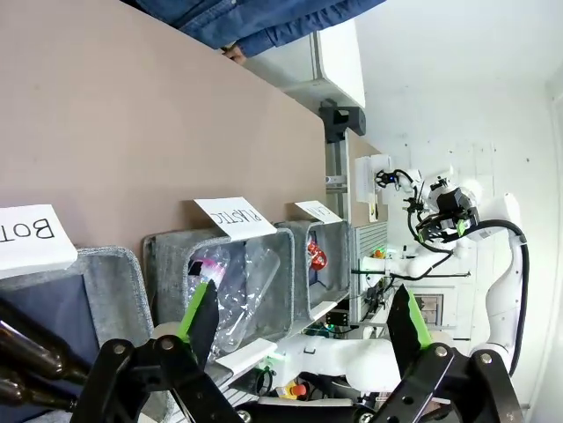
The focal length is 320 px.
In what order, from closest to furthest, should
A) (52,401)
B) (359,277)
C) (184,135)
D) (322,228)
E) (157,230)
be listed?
1. (52,401)
2. (157,230)
3. (184,135)
4. (322,228)
5. (359,277)

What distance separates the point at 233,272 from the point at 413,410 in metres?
0.560

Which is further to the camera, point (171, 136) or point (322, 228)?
point (322, 228)

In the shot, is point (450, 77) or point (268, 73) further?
point (450, 77)

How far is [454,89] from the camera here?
115.22 inches

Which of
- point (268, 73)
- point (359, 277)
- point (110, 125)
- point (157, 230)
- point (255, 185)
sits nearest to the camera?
point (110, 125)

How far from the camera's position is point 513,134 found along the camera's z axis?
2.622 metres

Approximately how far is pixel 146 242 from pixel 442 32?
2989 mm

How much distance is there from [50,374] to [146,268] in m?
0.212

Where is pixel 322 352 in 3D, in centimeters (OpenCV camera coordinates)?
(11.6, 38.3, 84.3)

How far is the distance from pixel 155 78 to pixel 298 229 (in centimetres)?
42.0

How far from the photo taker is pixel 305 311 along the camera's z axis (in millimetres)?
687

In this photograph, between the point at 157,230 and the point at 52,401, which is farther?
the point at 157,230

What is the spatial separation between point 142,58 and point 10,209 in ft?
0.983

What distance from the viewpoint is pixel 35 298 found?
0.931 feet

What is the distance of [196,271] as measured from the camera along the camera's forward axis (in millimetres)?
480

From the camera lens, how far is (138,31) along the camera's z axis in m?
0.408

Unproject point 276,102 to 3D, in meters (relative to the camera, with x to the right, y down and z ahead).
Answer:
(-0.012, -0.287, 0.775)

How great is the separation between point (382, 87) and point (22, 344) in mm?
3771

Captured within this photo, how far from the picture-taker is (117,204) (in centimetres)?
40.0

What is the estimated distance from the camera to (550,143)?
240.8cm

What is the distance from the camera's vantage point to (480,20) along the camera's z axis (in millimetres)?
1990

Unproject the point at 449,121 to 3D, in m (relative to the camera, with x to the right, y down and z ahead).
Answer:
(1.791, -1.008, 2.968)
